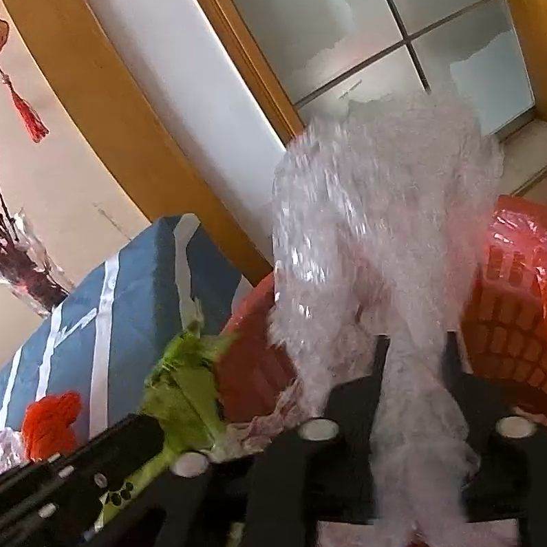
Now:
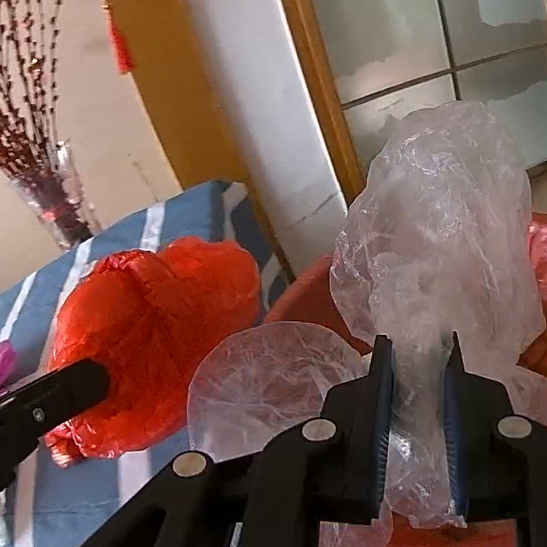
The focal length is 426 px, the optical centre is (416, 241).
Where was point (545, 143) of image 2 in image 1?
[519, 95]
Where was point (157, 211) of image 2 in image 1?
[113, 264]
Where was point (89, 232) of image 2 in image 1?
[63, 296]
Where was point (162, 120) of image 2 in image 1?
[117, 163]
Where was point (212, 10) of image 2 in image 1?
[140, 43]
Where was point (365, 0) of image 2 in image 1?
out of view
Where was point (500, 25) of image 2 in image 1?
out of view
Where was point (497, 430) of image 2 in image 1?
on the gripper
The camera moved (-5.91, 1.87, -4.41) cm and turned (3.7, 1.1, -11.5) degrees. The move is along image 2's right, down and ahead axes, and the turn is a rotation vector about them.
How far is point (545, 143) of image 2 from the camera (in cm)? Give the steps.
In image 1: (519, 95)
Lens distortion: too large to triangulate
Estimated depth ≈ 170.6 cm
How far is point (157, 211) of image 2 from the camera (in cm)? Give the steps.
In image 1: (113, 264)
Lens distortion: too large to triangulate
Estimated depth ≈ 49.5 cm
